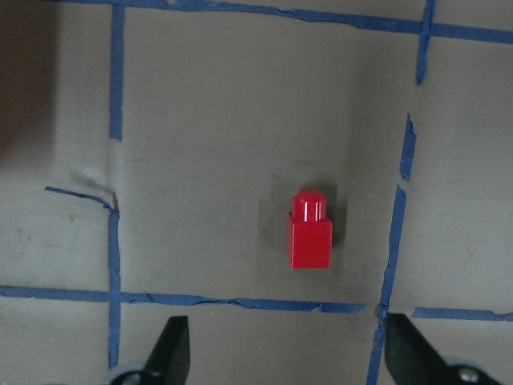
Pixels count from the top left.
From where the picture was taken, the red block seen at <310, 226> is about 29 cm away.
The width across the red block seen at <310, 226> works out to 3 cm.
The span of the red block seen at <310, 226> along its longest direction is 6 cm.
